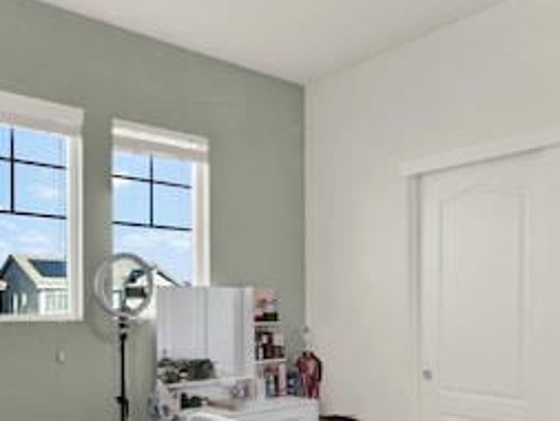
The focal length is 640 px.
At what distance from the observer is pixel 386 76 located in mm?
3704

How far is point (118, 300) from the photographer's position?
3.15 m

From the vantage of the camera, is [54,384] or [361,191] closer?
[54,384]

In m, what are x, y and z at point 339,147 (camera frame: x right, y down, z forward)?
(0.37, -0.36, 3.94)

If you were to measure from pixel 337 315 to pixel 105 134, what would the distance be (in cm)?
164

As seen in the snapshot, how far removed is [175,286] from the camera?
3382 millimetres

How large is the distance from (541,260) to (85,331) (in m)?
2.17

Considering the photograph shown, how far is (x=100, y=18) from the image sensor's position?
334cm

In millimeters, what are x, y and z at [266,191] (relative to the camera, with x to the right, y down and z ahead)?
(-70, -92, 3912)

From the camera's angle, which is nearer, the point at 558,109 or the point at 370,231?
the point at 558,109

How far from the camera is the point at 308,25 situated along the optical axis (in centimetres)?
337

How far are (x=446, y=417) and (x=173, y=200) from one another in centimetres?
187

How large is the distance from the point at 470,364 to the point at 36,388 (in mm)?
2080

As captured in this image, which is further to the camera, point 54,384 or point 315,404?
point 315,404

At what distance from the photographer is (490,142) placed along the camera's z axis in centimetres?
309

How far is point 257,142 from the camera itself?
392 centimetres

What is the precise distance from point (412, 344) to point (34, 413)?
1920mm

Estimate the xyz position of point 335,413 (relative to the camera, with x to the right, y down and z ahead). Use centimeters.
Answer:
(34, 123, 372)

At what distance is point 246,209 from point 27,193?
47.5 inches

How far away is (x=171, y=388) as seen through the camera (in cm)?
322

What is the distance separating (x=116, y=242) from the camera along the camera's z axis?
10.8 feet
